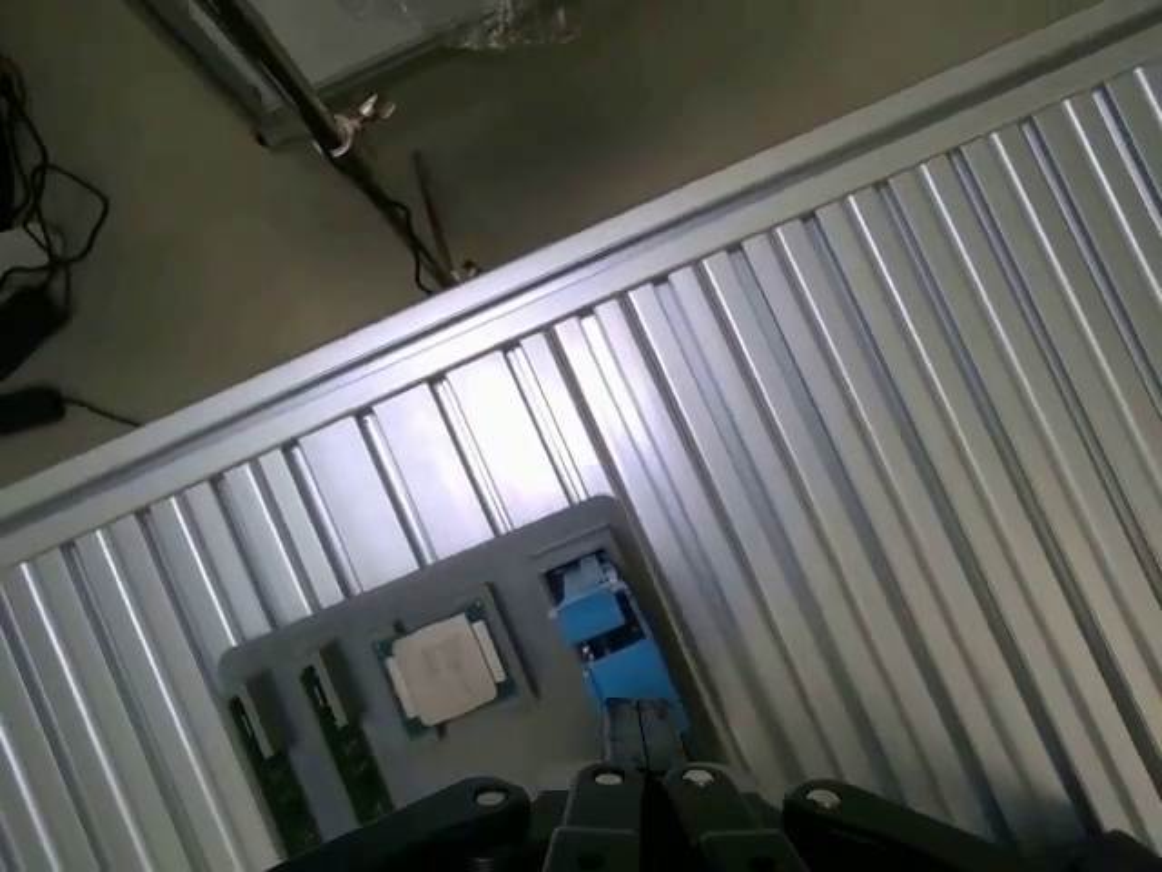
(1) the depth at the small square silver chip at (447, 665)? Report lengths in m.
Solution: around 0.319 metres
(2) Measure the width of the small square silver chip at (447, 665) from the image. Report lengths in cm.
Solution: around 5.0 centimetres
